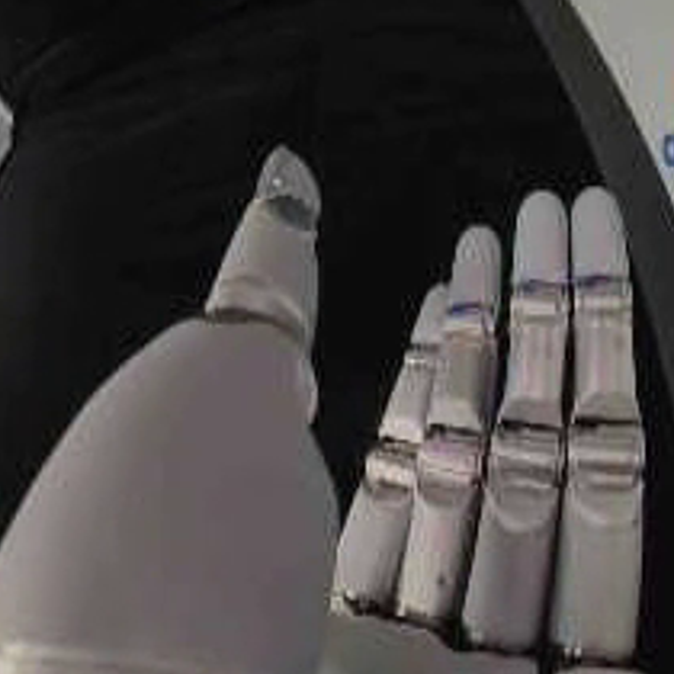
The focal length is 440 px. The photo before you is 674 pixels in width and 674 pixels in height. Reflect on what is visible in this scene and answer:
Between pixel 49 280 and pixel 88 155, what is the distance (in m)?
0.386

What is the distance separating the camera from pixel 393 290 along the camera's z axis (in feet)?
2.497

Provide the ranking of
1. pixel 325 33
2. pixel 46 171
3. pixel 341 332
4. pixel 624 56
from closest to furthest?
pixel 624 56 < pixel 341 332 < pixel 325 33 < pixel 46 171

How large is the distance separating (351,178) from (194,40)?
826 mm

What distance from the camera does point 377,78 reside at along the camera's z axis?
0.944 m

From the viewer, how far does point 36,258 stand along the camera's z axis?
1.207 metres

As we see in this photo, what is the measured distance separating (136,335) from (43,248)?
0.619 metres

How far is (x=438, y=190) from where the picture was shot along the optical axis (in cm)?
79.7

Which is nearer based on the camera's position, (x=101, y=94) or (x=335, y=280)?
(x=335, y=280)

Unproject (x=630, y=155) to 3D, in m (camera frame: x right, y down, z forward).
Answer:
(0.215, -0.107, 0.271)

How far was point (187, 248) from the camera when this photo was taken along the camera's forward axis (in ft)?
3.163

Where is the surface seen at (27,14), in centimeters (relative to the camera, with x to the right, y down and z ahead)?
(-122.1, -106.7, 131.4)

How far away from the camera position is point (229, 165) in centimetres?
100.6

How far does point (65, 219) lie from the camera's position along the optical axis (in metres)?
1.211

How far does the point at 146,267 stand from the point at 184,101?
46.0 centimetres

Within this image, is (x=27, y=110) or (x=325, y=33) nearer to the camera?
(x=325, y=33)

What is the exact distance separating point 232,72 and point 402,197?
65.0 centimetres

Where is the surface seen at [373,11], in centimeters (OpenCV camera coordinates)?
(10.4, -68.0, 102.8)

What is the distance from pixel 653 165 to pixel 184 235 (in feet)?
3.082

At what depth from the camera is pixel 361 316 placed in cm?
76.5

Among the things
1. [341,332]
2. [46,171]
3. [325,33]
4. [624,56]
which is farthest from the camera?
[46,171]

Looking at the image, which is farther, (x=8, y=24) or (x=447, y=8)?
(x=8, y=24)

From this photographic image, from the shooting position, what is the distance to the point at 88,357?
96.9cm
